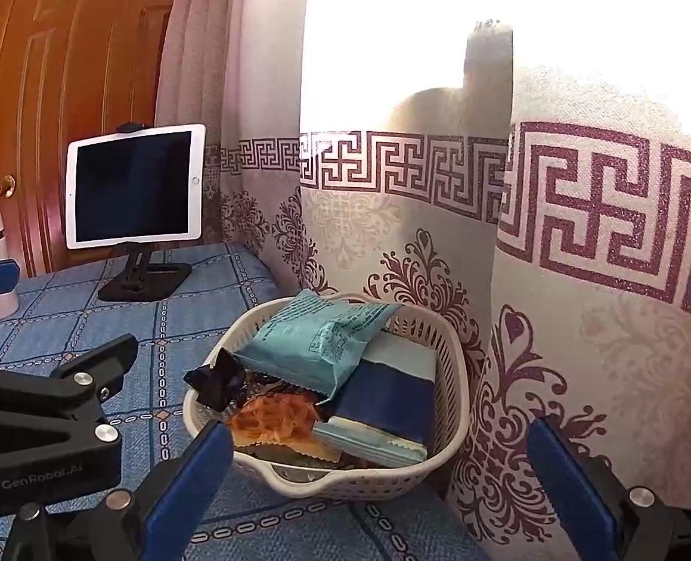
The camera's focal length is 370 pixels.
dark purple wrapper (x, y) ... 219,382
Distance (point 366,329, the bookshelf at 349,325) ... No bookshelf visible.
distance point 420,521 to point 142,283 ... 51.4 cm.
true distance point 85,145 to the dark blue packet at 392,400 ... 56.4 cm.
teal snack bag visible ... Yes.
